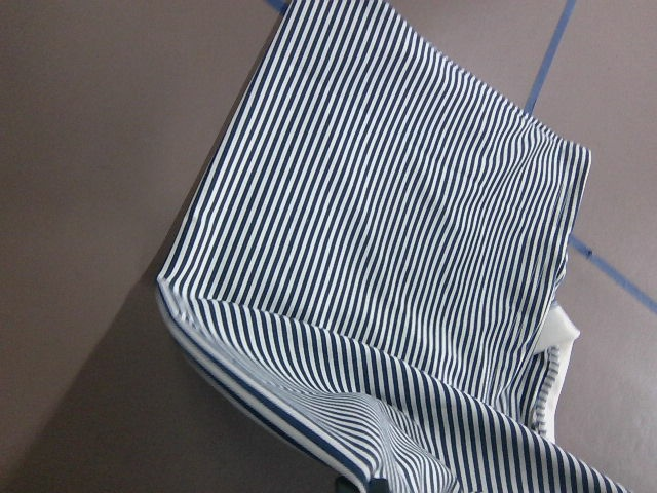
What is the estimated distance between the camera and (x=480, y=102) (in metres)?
0.418

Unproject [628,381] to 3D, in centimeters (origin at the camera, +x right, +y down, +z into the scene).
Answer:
(30.0, 13.2, 47.6)

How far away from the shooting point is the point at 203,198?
1.044 ft

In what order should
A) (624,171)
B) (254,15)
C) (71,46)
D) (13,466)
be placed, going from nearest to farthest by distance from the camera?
(13,466), (71,46), (254,15), (624,171)

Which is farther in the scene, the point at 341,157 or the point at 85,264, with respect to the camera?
the point at 341,157

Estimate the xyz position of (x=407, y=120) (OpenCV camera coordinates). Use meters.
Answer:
(0.062, -0.103, 0.381)

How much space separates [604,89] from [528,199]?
0.169 meters

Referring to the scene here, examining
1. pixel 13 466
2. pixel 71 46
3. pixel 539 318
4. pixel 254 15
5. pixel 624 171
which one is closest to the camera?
pixel 13 466

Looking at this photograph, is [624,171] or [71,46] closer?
[71,46]

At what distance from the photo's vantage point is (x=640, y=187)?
0.503 meters

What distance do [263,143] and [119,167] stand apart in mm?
96

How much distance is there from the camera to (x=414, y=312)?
370 millimetres

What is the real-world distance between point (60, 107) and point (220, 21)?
12.3cm

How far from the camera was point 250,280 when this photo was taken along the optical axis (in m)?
0.319

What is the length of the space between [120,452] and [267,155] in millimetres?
214

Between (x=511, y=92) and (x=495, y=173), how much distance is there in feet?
0.275

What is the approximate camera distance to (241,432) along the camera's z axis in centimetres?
32.3

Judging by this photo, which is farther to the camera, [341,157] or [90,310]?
[341,157]

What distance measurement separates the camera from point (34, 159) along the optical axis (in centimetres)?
28.7

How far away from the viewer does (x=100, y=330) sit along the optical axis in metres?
0.295

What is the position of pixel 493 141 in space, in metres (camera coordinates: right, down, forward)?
(0.145, -0.095, 0.420)

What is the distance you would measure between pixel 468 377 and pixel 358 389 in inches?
4.54

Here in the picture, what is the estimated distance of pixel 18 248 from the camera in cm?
28.1
